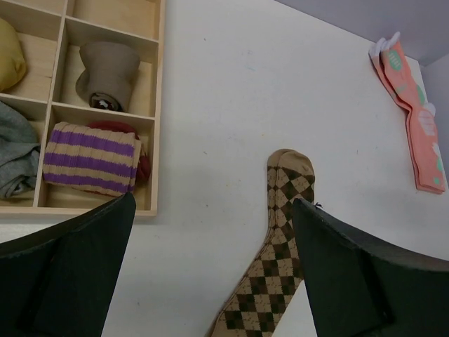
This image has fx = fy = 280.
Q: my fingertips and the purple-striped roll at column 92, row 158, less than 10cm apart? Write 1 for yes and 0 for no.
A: 0
